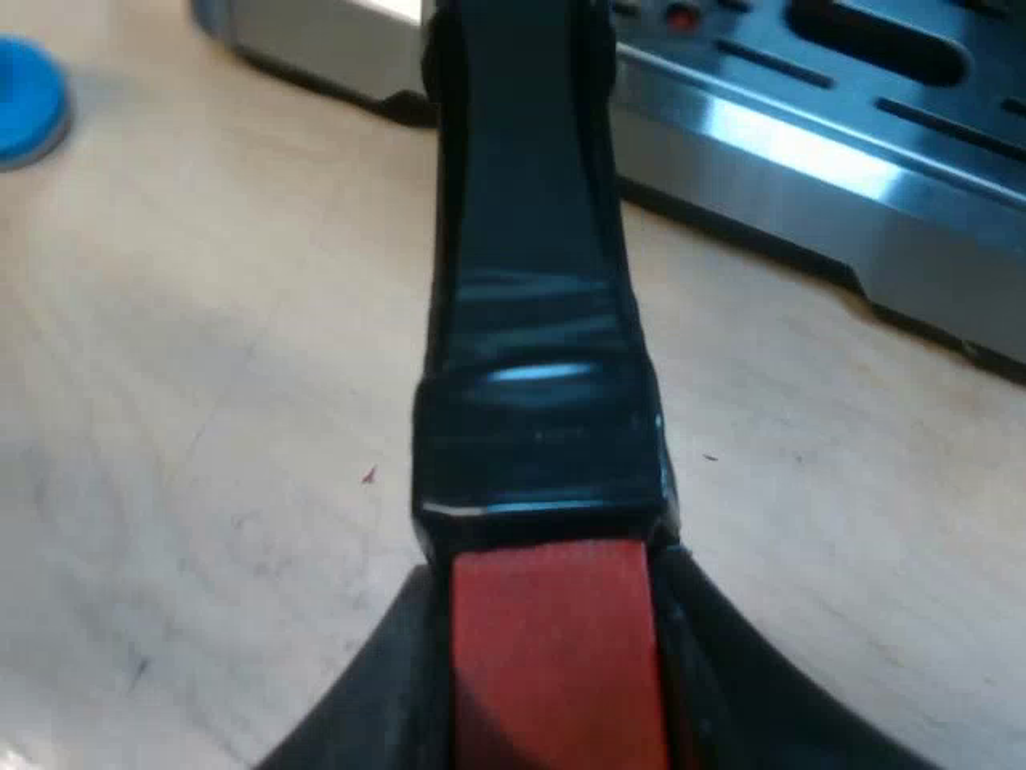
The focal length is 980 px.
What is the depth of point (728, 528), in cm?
29.5
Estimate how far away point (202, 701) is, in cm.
27.4
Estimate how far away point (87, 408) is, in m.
0.305
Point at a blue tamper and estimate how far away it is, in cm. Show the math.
Pixel: (24, 100)
Edges: (36, 47), (36, 161)
Span in pixels = 161 - 47 = 114 px
Physical span ≈ 3.9 cm
Distance = focal length * physical span / span in pixels = 980 * 3.9 / 114 = 33.5 cm
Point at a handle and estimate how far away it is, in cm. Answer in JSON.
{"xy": [529, 289], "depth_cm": 10.2}
